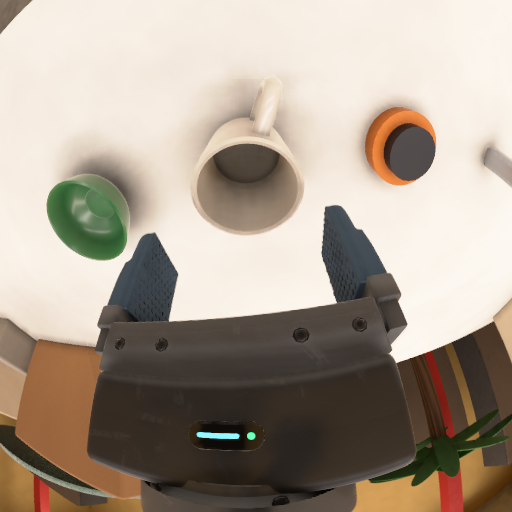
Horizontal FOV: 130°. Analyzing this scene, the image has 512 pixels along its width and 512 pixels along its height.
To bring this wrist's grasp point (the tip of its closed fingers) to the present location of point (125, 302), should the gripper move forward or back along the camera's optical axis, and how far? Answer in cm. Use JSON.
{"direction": "back", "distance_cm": 4.4}

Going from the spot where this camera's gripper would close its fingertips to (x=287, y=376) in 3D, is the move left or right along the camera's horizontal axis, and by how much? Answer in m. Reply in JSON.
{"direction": "right", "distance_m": 0.016}

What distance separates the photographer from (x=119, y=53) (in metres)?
0.106

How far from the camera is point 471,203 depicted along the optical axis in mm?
221

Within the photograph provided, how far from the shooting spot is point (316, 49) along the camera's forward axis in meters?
0.120

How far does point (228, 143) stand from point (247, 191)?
0.083 m

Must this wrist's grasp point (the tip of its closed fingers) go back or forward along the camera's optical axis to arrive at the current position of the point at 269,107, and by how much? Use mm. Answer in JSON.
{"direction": "back", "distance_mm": 28}

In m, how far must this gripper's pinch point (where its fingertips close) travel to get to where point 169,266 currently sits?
0.048

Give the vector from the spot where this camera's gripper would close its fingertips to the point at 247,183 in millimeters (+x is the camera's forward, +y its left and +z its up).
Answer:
(71, 0, 60)

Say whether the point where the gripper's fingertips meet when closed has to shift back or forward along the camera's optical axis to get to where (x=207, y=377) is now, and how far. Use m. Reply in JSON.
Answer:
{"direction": "back", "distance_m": 0.076}

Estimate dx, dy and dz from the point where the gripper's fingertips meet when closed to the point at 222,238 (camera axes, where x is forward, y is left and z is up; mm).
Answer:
(126, 30, 13)

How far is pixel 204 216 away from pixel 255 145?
0.083 metres

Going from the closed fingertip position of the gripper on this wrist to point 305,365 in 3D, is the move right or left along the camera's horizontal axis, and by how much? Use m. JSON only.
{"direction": "right", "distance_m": 0.021}

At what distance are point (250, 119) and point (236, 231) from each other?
0.285ft

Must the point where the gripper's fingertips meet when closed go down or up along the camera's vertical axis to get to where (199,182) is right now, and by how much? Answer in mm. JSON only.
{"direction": "up", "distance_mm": 40}

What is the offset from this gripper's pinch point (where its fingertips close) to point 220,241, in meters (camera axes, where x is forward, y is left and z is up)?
(0.129, 0.033, 0.010)

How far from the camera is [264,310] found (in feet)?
1.228

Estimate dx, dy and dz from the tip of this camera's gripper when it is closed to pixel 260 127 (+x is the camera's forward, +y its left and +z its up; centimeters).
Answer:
(-1.9, -1.1, 6.4)

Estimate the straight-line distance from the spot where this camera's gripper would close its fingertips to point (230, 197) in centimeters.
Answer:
6.4

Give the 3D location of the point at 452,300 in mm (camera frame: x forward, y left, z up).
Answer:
(435, -526, -119)
